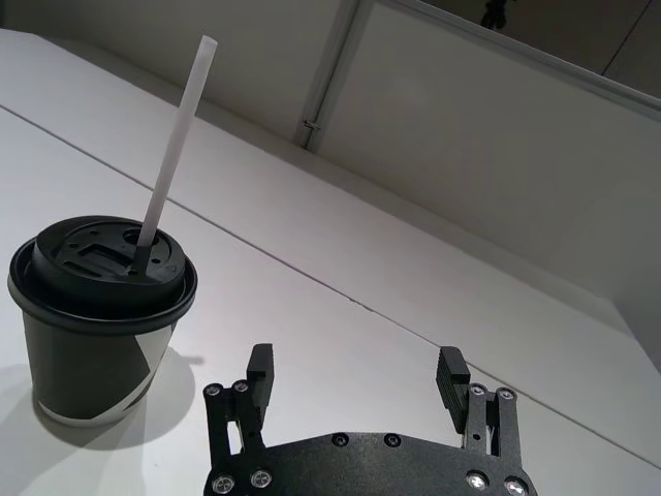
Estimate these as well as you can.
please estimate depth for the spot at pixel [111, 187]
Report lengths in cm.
46.2 cm
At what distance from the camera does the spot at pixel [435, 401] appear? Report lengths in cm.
39.4 cm
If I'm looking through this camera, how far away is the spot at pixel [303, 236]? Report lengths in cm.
56.4 cm
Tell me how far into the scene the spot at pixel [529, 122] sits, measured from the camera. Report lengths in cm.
84.0 cm
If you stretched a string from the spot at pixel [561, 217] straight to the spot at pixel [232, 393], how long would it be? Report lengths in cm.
93.2 cm
